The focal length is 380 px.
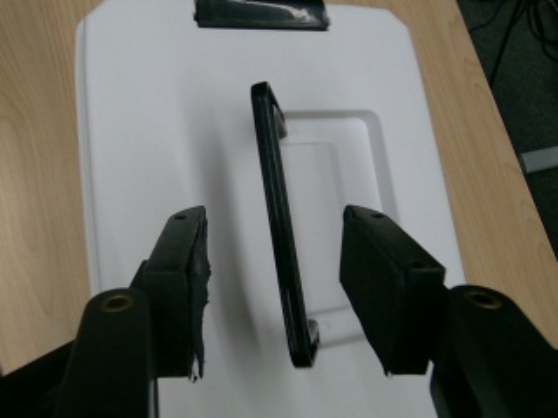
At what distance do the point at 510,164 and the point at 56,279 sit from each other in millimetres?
453

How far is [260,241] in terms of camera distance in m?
0.171

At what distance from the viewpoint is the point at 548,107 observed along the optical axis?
1.398 metres

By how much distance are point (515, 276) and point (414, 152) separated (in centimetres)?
27.4

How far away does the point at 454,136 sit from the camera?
411 mm

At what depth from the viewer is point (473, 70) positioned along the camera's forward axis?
17.24 inches

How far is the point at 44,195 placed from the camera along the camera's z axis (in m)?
0.269

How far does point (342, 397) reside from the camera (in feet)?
0.555

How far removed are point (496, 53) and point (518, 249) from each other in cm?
123.2

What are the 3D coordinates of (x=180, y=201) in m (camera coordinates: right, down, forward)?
(-0.043, -0.003, 0.161)

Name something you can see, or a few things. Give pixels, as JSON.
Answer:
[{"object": "black latch", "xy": [262, 14]}]

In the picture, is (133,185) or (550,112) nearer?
(133,185)

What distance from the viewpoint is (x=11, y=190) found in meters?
0.262

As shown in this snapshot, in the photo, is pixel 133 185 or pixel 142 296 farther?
pixel 133 185

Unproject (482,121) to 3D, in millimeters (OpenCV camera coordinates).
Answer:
(217, -95, 428)

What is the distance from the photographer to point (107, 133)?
6.09 inches

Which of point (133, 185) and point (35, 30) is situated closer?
point (133, 185)

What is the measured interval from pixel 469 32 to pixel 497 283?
4.116ft
